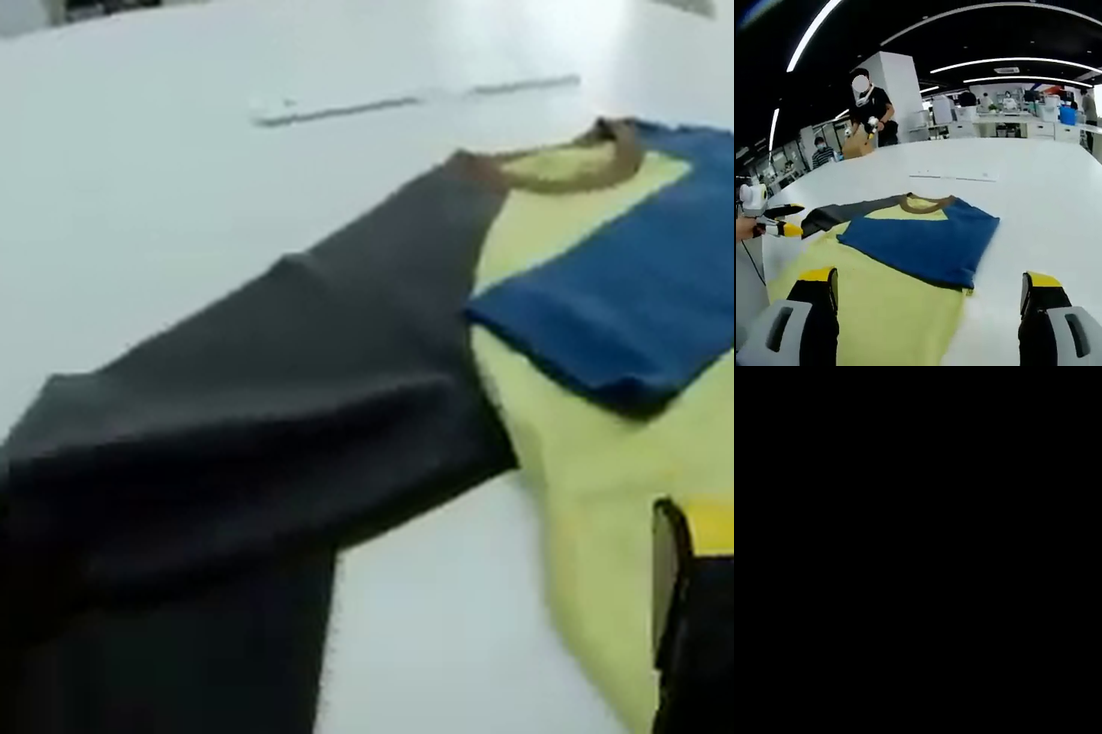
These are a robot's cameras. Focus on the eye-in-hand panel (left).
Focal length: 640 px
Question: what is distance of the thin white strip @ (419,94) to the camera
Tell me briefly.
Answer: Around 46.2 centimetres.

Question: Measure how far the thin white strip @ (419,94) and the brown collar @ (576,163) are from each other. Tell me briefly.
Answer: Straight line: 16.6 centimetres.

Question: Is the brown collar @ (576,163) less than 20 centimetres away from where the picture was taken? (Y/N)
Answer: N

Question: How distant is the dark grey sleeve @ (208,494) from the blue sleeve @ (692,269)? Tell me briefly.
Answer: I'd say 23.0 centimetres.

Question: how far away is the dark grey sleeve @ (208,494) from the camera in this shot
Tell me briefly.
Answer: About 18.0 centimetres from the camera.

